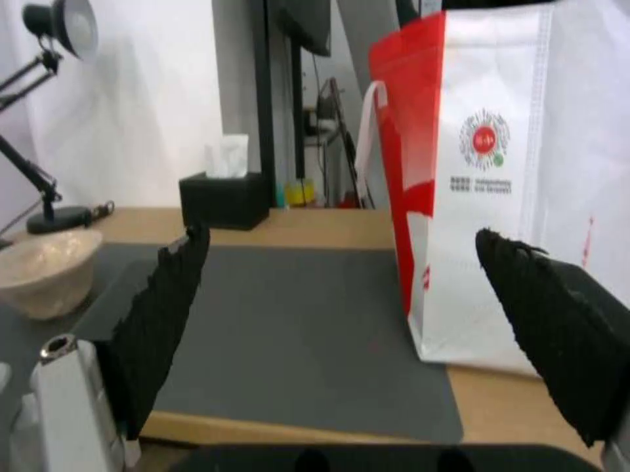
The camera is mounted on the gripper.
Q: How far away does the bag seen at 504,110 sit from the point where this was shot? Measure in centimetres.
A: Maybe 31.7 centimetres.
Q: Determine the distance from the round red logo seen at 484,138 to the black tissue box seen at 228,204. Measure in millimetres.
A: That's roughly 610 millimetres.
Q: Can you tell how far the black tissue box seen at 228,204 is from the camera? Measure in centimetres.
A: That's 79.3 centimetres.
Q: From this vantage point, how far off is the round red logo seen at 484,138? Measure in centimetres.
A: Looks like 32.4 centimetres.
